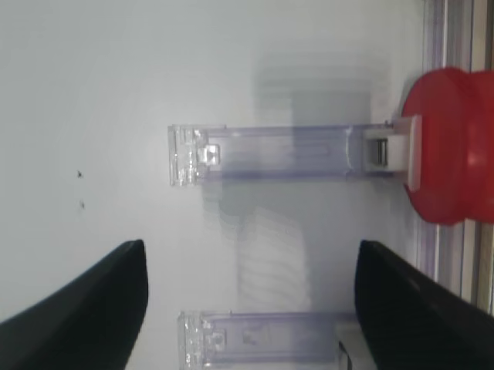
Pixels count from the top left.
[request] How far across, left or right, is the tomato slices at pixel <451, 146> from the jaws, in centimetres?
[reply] From here, 9.6 centimetres to the right.
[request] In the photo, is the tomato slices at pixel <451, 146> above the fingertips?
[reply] Yes.
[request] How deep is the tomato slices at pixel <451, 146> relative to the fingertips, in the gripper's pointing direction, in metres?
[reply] Around 0.068 metres to go.
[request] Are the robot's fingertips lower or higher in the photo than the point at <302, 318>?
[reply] The robot's fingertips are higher in the photo.
